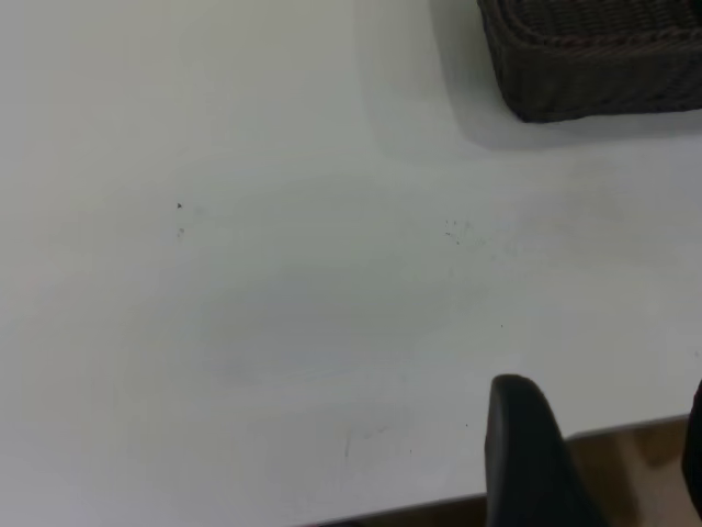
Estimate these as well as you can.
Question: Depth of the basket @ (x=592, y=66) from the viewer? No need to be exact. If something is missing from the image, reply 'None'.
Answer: 0.43 m

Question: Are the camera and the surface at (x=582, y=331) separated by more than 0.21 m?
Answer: yep

